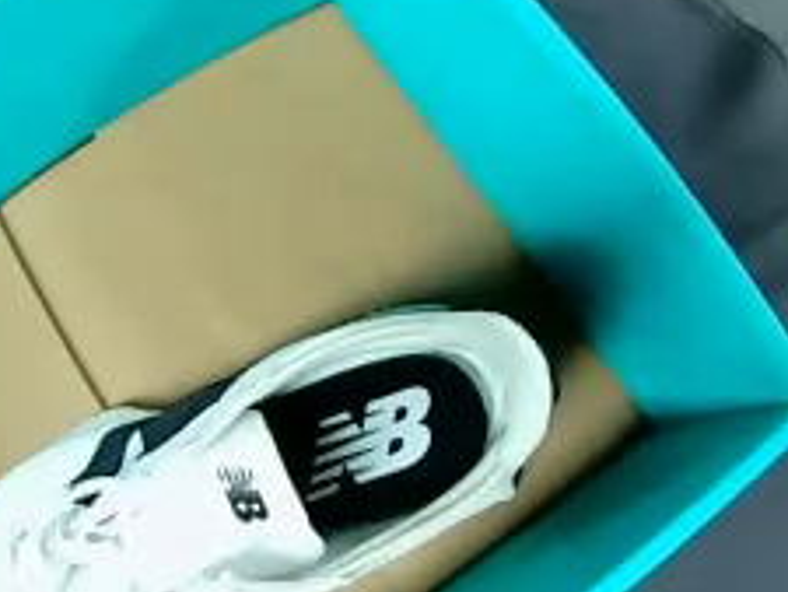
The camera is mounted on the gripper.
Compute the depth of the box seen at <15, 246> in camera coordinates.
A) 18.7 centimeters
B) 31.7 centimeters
B
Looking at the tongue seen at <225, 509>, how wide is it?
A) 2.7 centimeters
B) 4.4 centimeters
B
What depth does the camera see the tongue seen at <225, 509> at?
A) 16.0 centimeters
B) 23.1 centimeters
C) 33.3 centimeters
B
